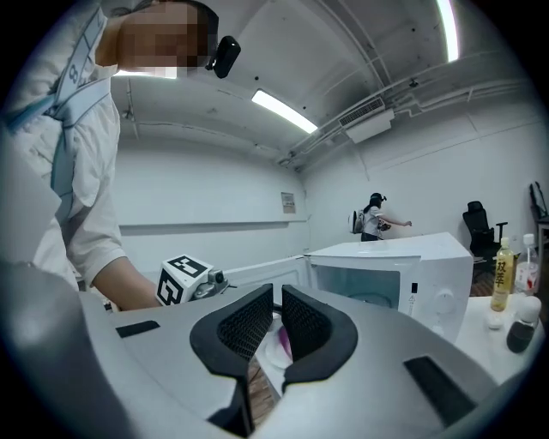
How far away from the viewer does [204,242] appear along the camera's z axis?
6.848ft

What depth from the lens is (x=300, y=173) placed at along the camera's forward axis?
3.748 meters

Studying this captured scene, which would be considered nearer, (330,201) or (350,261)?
(350,261)

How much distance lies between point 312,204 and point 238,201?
2.020m

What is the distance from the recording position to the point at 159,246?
5.386 ft

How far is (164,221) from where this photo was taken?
5.552 ft

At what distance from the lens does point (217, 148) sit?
2.373 meters

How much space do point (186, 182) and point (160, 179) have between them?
0.453 metres

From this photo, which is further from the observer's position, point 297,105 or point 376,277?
point 297,105

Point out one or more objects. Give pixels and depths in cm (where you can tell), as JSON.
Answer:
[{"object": "yellow bottle", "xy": [502, 274]}, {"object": "wall notice", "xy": [288, 203], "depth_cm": 327.3}]

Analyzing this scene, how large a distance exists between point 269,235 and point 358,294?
8.134 feet

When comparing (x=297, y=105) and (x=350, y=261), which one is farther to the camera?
(x=297, y=105)

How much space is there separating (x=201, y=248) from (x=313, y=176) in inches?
127.47

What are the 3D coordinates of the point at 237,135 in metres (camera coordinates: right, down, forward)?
(-0.738, -1.621, 2.181)

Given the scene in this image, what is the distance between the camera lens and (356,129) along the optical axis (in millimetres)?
1891

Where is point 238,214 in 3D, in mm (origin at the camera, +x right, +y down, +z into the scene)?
(-715, -103, 2467)

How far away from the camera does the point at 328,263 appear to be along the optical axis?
36.6 centimetres

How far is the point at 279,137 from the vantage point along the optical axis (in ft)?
8.704
